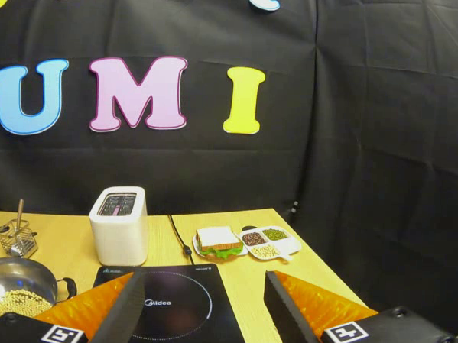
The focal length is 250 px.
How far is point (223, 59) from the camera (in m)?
0.93
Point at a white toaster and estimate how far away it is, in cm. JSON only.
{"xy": [120, 225], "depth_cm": 53.4}
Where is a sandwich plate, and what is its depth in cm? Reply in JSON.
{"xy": [217, 241], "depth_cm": 63.1}
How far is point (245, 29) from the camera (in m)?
0.90
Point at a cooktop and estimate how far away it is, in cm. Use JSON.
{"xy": [172, 314], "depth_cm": 37.5}
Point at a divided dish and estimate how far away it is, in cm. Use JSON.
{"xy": [269, 241], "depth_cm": 67.5}
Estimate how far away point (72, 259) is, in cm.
58.5
